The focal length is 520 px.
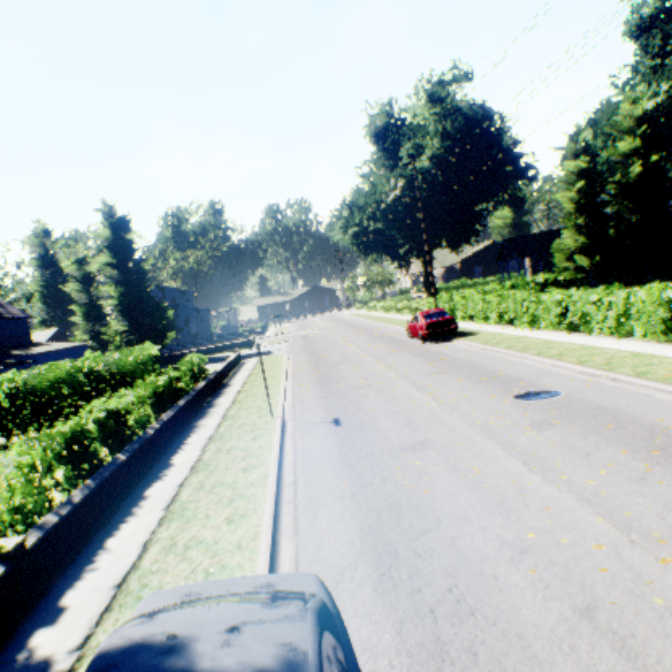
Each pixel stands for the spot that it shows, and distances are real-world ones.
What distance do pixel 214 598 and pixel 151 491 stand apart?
7.69 meters

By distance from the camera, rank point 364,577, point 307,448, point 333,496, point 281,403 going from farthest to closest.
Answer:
point 281,403
point 307,448
point 333,496
point 364,577

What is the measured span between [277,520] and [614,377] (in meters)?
10.2

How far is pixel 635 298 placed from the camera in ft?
59.9

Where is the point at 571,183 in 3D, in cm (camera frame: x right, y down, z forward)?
(1743, -1125, 4214)

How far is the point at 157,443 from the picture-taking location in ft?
45.2

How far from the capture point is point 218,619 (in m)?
3.05

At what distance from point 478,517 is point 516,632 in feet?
8.24

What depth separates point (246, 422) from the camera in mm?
15919

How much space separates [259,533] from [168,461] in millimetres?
6008

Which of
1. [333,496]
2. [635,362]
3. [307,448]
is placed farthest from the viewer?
[635,362]

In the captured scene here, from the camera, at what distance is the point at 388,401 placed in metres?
16.0

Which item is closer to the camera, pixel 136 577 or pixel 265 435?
pixel 136 577

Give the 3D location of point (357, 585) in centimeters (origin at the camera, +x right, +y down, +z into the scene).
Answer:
(25, 306, 616)

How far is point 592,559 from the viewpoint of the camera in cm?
607

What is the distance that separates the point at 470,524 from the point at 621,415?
5514 mm

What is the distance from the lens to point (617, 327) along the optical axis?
19.1 meters

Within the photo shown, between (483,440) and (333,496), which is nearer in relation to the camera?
(333,496)

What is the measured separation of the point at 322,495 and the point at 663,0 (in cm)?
6524

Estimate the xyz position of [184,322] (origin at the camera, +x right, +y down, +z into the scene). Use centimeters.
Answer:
(-2121, -170, 7050)

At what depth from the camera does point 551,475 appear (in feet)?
28.2

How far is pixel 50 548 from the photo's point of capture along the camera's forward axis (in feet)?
24.4

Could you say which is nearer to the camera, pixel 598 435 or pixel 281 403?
pixel 598 435
